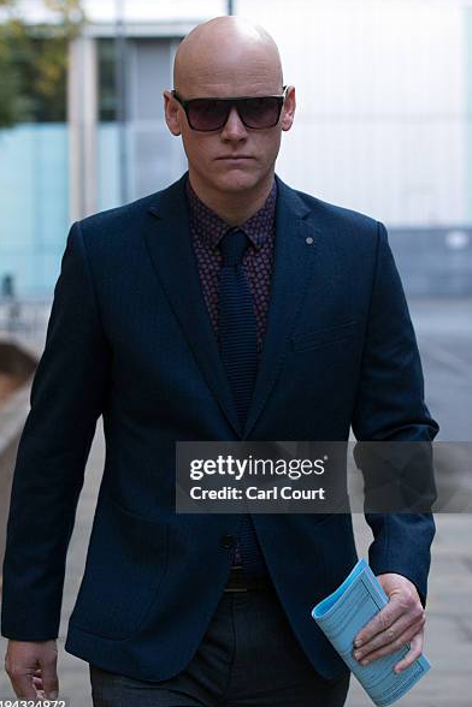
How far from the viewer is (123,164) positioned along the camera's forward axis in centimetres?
5491

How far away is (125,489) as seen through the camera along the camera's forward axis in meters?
3.86

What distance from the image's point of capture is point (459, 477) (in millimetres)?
5451

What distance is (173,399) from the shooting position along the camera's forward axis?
3791mm

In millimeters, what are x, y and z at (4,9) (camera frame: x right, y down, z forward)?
(-2734, -4069, 26636)

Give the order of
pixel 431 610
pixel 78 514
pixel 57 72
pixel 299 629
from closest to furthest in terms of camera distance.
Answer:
pixel 299 629 → pixel 431 610 → pixel 78 514 → pixel 57 72

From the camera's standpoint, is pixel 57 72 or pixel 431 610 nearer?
pixel 431 610

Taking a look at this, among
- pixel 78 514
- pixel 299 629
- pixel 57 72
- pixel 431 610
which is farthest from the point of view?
pixel 57 72

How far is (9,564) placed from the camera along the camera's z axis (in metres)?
4.04

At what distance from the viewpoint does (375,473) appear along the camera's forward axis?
3.99 metres

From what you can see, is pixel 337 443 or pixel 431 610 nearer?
pixel 337 443

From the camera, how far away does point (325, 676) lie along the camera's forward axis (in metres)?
3.83

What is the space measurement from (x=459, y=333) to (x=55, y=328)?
37.5 meters

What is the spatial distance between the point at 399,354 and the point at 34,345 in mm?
25986

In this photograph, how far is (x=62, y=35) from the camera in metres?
48.0

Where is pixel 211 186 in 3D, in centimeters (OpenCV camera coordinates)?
(-4, -29, 387)

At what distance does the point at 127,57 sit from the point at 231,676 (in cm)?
5844

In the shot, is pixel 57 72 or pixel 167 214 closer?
pixel 167 214

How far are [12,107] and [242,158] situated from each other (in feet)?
73.0

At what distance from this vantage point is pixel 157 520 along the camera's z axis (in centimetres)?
381

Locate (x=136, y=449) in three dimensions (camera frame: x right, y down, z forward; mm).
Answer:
(-169, 163, 3848)

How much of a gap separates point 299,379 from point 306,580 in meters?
0.34

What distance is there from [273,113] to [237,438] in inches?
21.7
